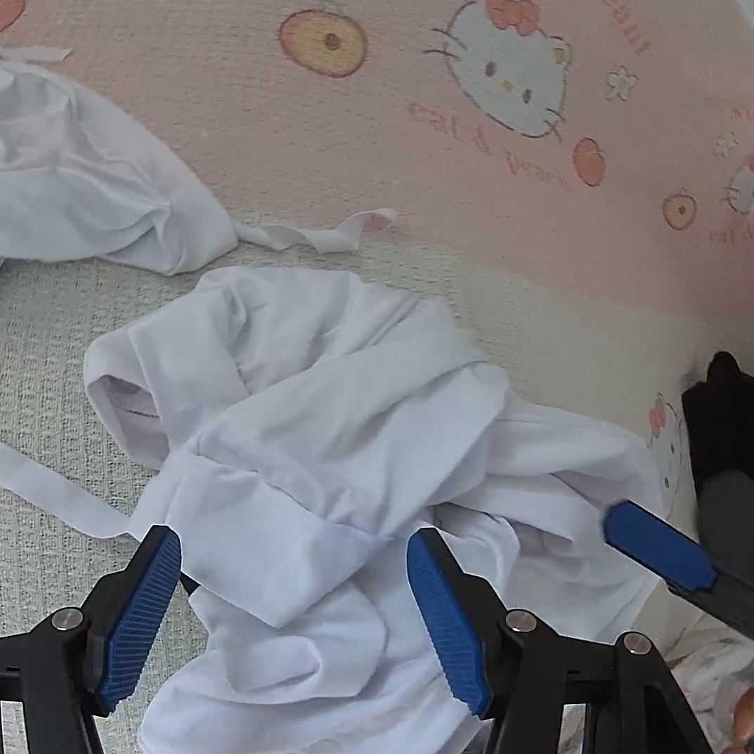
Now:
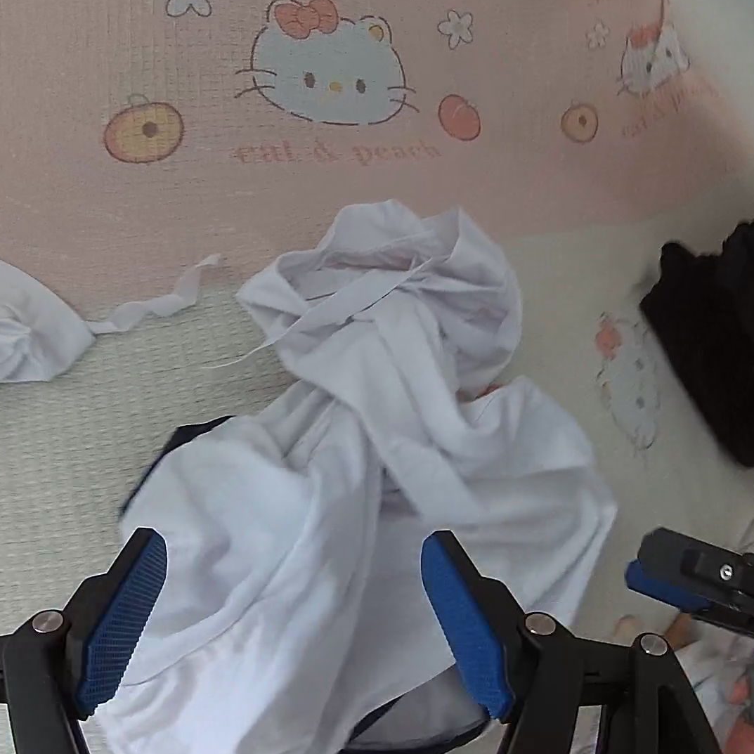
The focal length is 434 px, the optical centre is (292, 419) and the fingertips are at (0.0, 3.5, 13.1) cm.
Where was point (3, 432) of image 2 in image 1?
[86, 323]
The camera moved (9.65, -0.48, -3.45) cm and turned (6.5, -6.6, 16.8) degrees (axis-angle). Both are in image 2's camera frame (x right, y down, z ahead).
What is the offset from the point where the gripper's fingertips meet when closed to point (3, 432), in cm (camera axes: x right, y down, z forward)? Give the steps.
In image 1: (86, 323)
Lens distortion: too large to triangulate
Depth by eye ~ 21.4 cm
Right of the camera ~ -17.0 cm
Down from the camera ~ 0.7 cm
From the fingertips = (right, down, depth) - fingertips = (-17.0, 0.7, 21.4) - (0.0, 3.5, 13.1) = (-17.0, -2.8, 8.3) cm
Between the fingers? no
